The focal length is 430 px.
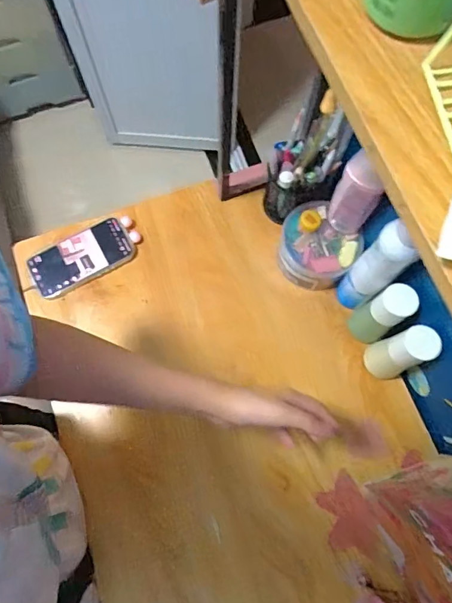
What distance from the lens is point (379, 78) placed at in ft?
0.84

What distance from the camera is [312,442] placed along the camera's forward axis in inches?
24.99

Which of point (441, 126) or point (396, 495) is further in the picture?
point (396, 495)

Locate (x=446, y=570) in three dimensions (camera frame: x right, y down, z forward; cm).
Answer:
(23.7, 29.0, 46.9)

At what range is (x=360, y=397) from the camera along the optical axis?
2.280ft

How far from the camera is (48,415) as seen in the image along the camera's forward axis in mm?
650

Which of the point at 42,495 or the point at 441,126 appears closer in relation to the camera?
the point at 441,126

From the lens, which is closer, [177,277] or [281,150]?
[281,150]

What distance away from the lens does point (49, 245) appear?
0.71m

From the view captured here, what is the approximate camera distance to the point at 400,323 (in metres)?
0.60

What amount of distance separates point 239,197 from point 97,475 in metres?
0.51

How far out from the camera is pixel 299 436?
2.098 feet

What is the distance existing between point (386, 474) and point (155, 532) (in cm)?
34.3

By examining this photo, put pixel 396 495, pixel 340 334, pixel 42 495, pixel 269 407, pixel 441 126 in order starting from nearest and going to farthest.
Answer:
1. pixel 441 126
2. pixel 42 495
3. pixel 269 407
4. pixel 396 495
5. pixel 340 334

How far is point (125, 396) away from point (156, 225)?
0.39 metres

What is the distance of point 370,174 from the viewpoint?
521 millimetres

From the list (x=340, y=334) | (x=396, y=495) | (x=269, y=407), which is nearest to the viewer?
(x=269, y=407)

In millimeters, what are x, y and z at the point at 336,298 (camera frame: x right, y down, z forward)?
(179, -5, 708)

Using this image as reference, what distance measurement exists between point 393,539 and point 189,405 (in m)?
0.37

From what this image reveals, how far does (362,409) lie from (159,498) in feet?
1.13

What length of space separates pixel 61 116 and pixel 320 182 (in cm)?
162.5

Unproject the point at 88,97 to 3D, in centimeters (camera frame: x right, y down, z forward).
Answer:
(-59.7, -88.2, 186.6)

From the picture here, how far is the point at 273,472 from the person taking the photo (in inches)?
25.03
